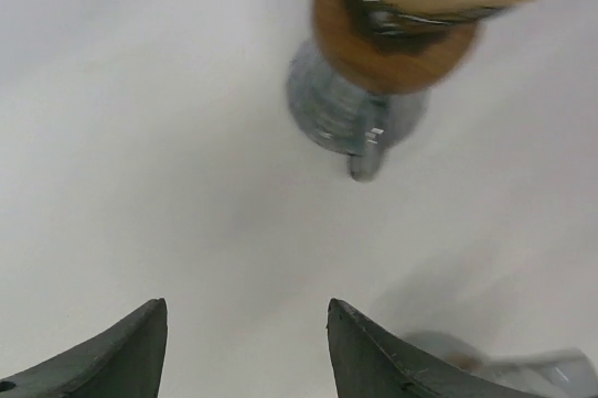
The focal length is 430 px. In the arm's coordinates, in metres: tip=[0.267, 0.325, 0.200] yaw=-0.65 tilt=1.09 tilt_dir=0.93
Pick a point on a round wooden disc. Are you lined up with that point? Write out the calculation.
Round wooden disc: at (391, 68)
Spot straight below the gripper: (254, 330)
Gap right in the image ≈ 0.081 m
Gap up in the image ≈ 0.142 m
Image right, in the arm's axes = (cos(yaw), sin(yaw)) = (cos(-0.65), sin(-0.65)) = (0.796, -0.605)
Image up, in the arm's axes = (-sin(yaw), cos(yaw)) = (0.605, 0.796)
Move = gap right × image right + gap up × image up = 0.081 × (0.796, -0.605) + 0.142 × (0.605, 0.796) = (0.150, 0.064) m
Target = tip + move = (0.267, 0.325) + (0.150, 0.064) = (0.417, 0.389) m
Length of the move = √(0.150² + 0.064²) = 0.163 m
Lined up (within 0.02 m)? 0.163 ≥ 0.02, so no
